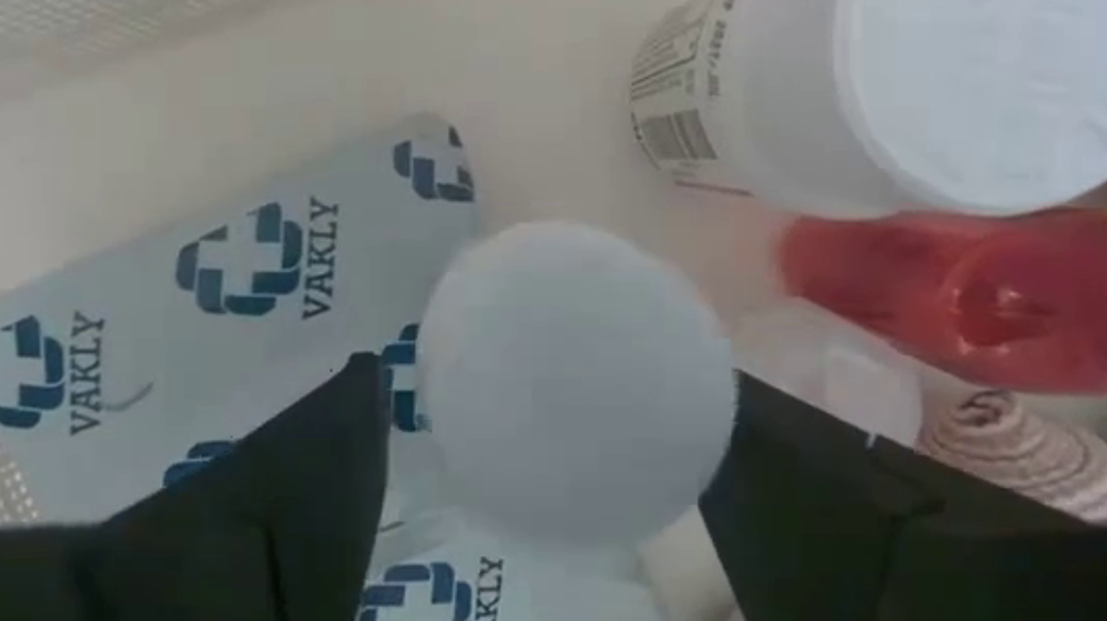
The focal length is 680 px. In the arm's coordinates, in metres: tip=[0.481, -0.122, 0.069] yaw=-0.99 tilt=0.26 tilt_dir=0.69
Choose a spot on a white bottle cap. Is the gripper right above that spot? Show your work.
White bottle cap: pixel (487, 395)
Where the gripper would land: (529, 393)
Error right in the image ≈ -0.008 m
Error up in the image ≈ 0.009 m
Image right, in the arm's axes = (cos(yaw), sin(yaw)) = (cos(-0.99), sin(-0.99)) = (0.549, -0.836)
Image up, in the arm's axes = (-sin(yaw), cos(yaw)) = (0.836, 0.549)
Move = error right × image right + error up × image up = -0.008 × (0.549, -0.836) + 0.009 × (0.836, 0.549) = (0.003, 0.012) m
Target = tip + move = (0.481, -0.122) + (0.003, 0.012) = (0.484, -0.110) m
Length of the move = √(0.003² + 0.012²) = 0.012 m
Lined up (within 0.02 m)? 0.012 < 0.02, so yes
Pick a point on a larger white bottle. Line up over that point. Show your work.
Larger white bottle: pixel (925, 50)
Where the gripper would land: (529, 393)
Error right in the image ≈ 0.043 m
Error up in the image ≈ 0.048 m
Image right, in the arm's axes = (cos(yaw), sin(yaw)) = (cos(-0.99), sin(-0.99)) = (0.549, -0.836)
Image up, in the arm's axes = (-sin(yaw), cos(yaw)) = (0.836, 0.549)
Move = error right × image right + error up × image up = 0.043 × (0.549, -0.836) + 0.048 × (0.836, 0.549) = (0.064, -0.010) m
Target = tip + move = (0.481, -0.122) + (0.064, -0.010) = (0.545, -0.132) m
Length of the move = √(0.064² + (-0.010)²) = 0.065 m
Lined up to begin with (within 0.02 m)? 0.065 ≥ 0.02, so no
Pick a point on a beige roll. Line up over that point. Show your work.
Beige roll: pixel (1027, 451)
Where the gripper would land: (529, 393)
Error right in the image ≈ 0.116 m
Error up in the image ≈ -0.024 m
Image right, in the arm's axes = (cos(yaw), sin(yaw)) = (cos(-0.99), sin(-0.99)) = (0.549, -0.836)
Image up, in the arm's axes = (-sin(yaw), cos(yaw)) = (0.836, 0.549)
Move = error right × image right + error up × image up = 0.116 × (0.549, -0.836) + (-0.024) × (0.836, 0.549) = (0.044, -0.110) m
Target = tip + move = (0.481, -0.122) + (0.044, -0.110) = (0.525, -0.232) m
Length of the move = √(0.044² + (-0.110)²) = 0.118 m
Lined up to begin with (within 0.02 m)? 0.118 ≥ 0.02, so no
